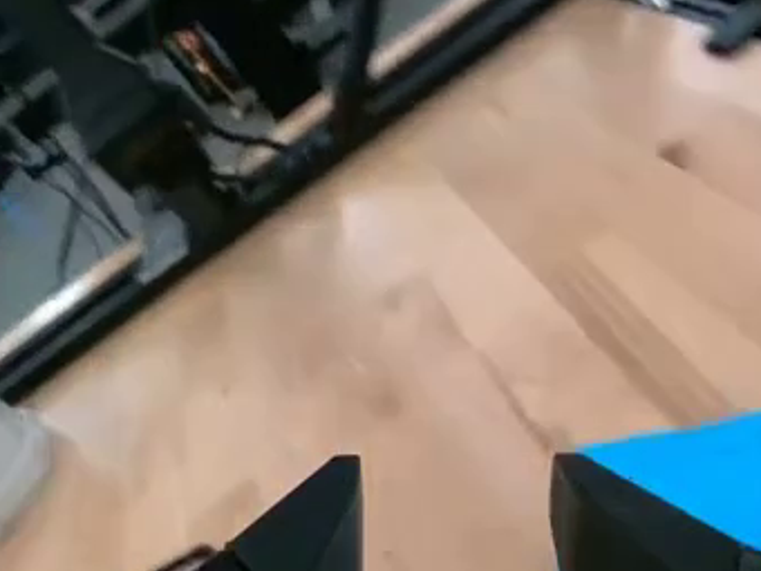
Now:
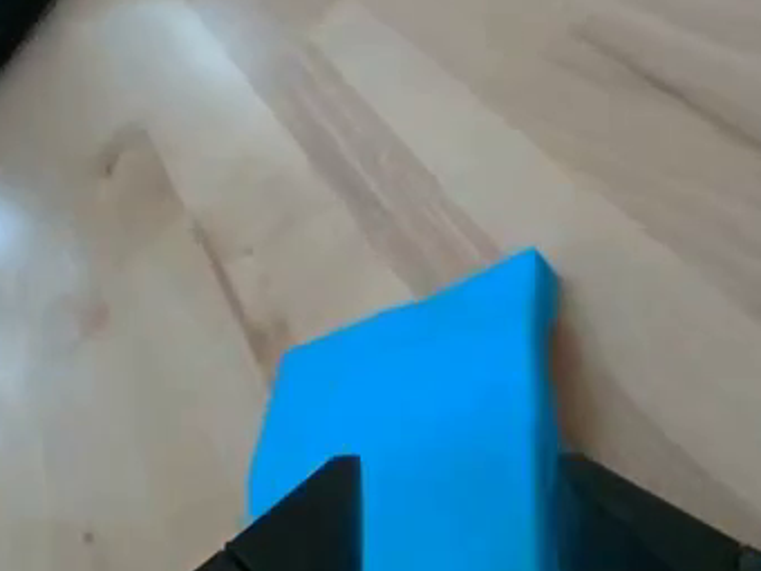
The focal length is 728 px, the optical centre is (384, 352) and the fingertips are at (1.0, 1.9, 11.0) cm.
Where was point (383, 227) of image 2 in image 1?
[646, 380]
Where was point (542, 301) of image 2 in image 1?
out of view
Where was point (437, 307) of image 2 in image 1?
[697, 436]
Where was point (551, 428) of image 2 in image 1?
out of view
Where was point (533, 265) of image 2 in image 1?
out of view
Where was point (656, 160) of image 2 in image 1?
out of view
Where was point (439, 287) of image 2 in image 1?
[696, 424]
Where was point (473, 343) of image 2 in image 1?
[733, 460]
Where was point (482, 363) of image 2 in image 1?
[741, 472]
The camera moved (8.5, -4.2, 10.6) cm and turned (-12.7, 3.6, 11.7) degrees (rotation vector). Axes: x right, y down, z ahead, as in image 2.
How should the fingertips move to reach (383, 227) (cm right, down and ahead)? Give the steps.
In image 1: (646, 380)
Lens distortion: small
Corrected for the turn = (646, 380) rotated by (12.7, -3.6, -11.7) degrees = (585, 169)
Shift in x = 585 - 383 = 202 px
Pixels from centre = 585 - 384 = 201 px
Depth = (focal length · move right - pixels from centre · move ahead) / shift = (728 · 8.5 - 201 · 10.6) / 202 = (6188 - 2130.6) / 202 = 4057.4 / 202 = 20.1 cm
Right of the camera = (x - centre x) · depth / focal length = (383 - 384) · 20.1 / 728 = 0.0 cm
Down from the camera = (y - centre y) · depth / focal length = (227 - 352) · 20.1 / 728 = -3.5 cm
From the fingertips = (right, down, depth) - fingertips = (0.0, -3.5, 20.1) - (1.0, 1.9, 11.0) = (-1.0, -5.4, 9.1) cm
Between the fingers? no
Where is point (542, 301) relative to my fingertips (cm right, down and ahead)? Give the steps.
In image 1: out of view, so can't triangulate
Depth by eye ≈ 15.0 cm
Right of the camera = (x - centre x) · depth / focal length = (542 - 384) · 15.0 / 728 = 3.3 cm
Down from the camera = (y - centre y) · depth / focal length = (301 - 352) · 15.0 / 728 = -1.1 cm
From the fingertips = (right, down, depth) - fingertips = (3.3, -1.1, 15.0) - (1.0, 1.9, 11.0) = (2.3, -3.0, 4.0) cm
Between the fingers? no
